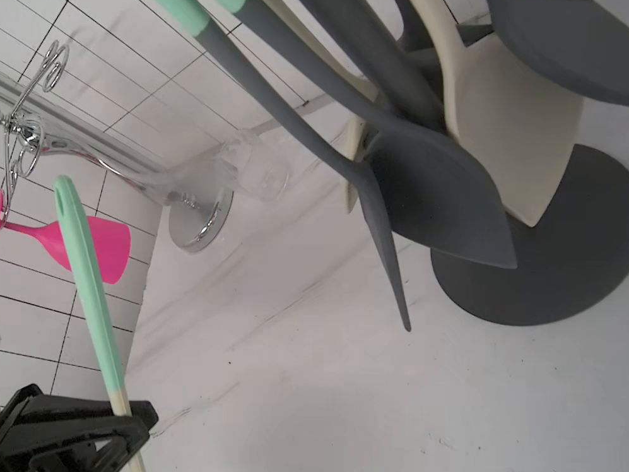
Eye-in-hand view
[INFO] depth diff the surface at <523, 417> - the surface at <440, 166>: 0.074 m.
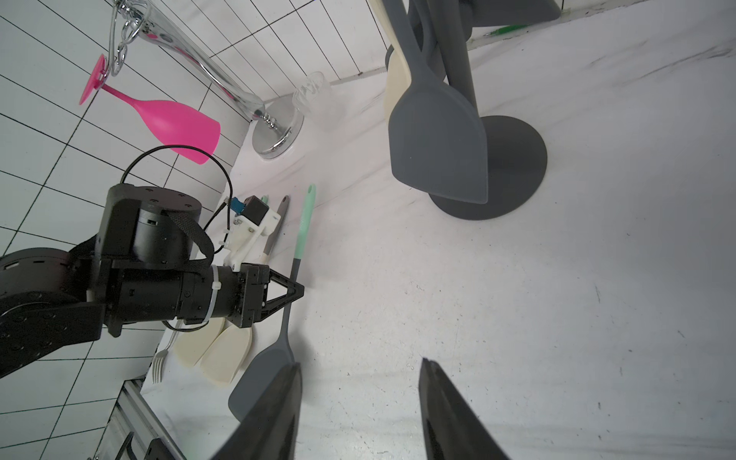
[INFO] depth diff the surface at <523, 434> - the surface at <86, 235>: -0.298 m.
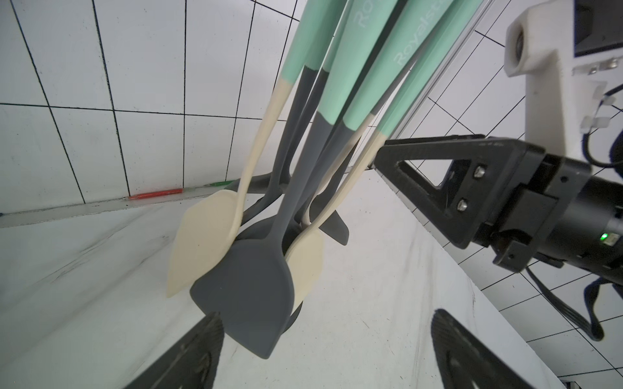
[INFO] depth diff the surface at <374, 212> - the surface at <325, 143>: 0.490 m.
